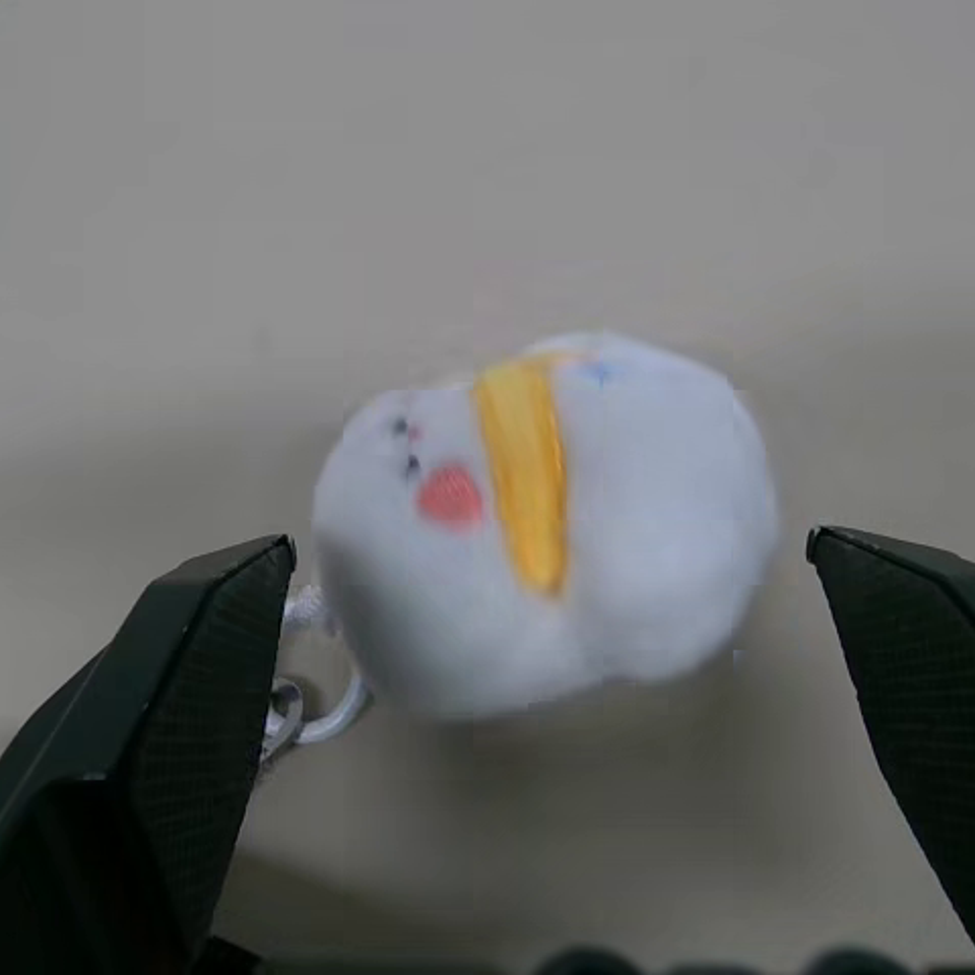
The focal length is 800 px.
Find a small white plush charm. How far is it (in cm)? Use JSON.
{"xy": [547, 527], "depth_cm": 10.5}
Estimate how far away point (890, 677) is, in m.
0.087
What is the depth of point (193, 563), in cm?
8.9
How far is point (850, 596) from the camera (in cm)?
9.5
